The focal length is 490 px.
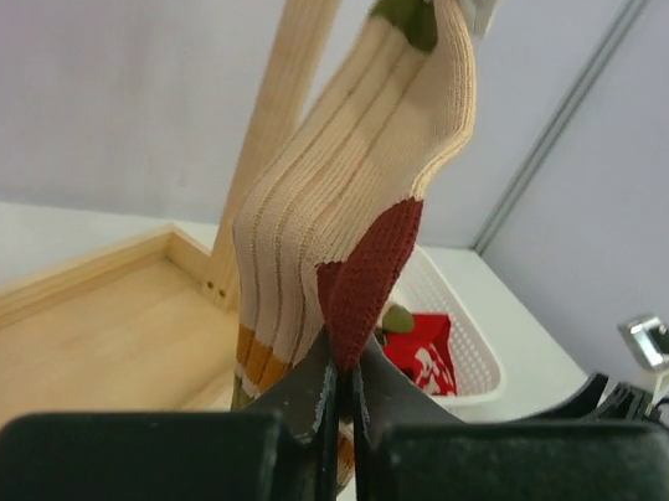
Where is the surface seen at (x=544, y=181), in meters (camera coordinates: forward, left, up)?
(1.023, -0.447, 0.146)

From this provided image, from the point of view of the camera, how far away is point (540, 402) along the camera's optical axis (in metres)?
0.741

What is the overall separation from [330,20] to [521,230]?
29.62 inches

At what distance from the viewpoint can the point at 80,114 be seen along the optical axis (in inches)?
25.73

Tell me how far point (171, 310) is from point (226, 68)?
0.344m

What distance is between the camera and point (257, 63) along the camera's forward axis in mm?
701

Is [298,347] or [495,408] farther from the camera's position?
[495,408]

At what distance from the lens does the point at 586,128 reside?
94.9 centimetres

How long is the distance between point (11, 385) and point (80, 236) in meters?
0.259

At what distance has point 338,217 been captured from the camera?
137 mm

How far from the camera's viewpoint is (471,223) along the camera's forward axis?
1101 mm

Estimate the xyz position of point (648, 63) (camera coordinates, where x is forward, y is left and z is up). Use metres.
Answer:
(0.857, -0.564, 0.336)

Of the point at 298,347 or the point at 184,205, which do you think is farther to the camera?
the point at 184,205

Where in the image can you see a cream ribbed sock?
(355, 154)

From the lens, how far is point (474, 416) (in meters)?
0.661

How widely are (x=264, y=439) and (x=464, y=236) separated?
3.711 ft

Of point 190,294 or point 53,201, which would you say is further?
point 53,201

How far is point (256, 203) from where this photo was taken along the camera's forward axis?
142mm
